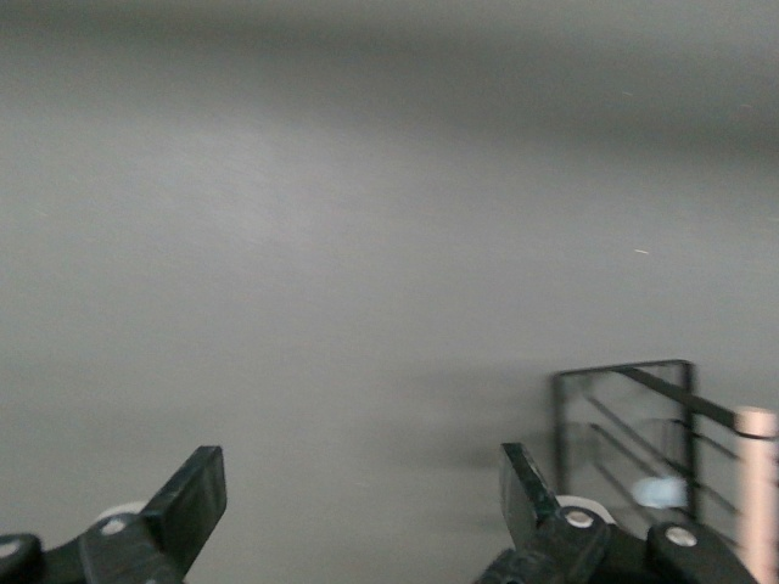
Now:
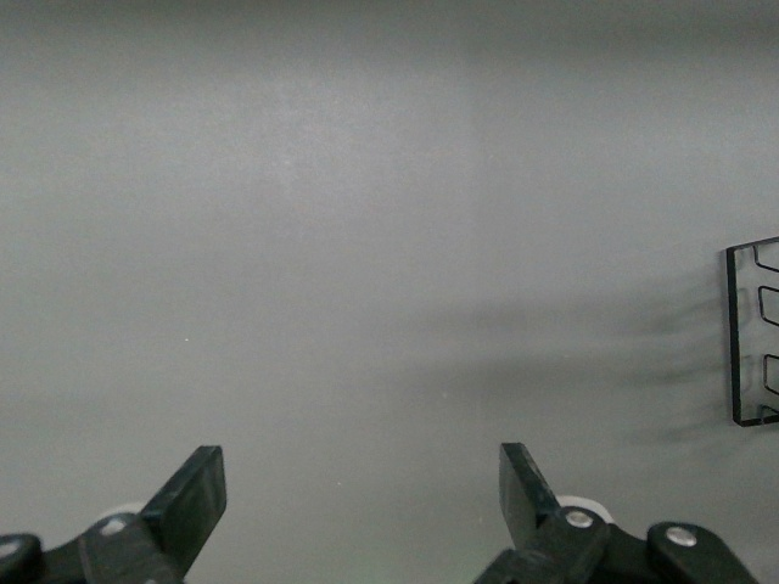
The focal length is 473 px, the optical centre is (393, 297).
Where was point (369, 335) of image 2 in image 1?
[116, 428]
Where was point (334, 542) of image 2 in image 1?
out of view
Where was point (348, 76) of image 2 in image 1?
[123, 122]
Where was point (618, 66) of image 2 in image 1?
[433, 149]
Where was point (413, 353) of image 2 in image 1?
[168, 457]
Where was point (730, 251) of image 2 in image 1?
[557, 375]
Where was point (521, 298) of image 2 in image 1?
[305, 404]
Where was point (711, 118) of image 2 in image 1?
[536, 219]
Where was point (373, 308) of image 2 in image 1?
[124, 395]
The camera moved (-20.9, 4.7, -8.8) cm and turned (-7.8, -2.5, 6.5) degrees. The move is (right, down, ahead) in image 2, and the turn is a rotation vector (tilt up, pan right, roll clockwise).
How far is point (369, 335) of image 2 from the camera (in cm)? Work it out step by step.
In image 1: (116, 428)
Lens distortion: small
Corrected for the turn = (116, 428) rotated by (7.8, 2.5, -6.5) degrees = (163, 386)
Shift in x = 163 - 369 = -206 px
Pixels from centre = 163 - 393 = -230 px
Depth = (focal length · move right - pixels from centre · move ahead) / shift = (473 · (-20.9) - (-230) · (-8.8)) / (-206) = (-9885.7 - 2024) / (-206) = -11909.7 / (-206) = 57.8 cm
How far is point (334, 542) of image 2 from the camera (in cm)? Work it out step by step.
In image 1: out of view, so can't triangulate
Estimated depth ≈ 62.7 cm
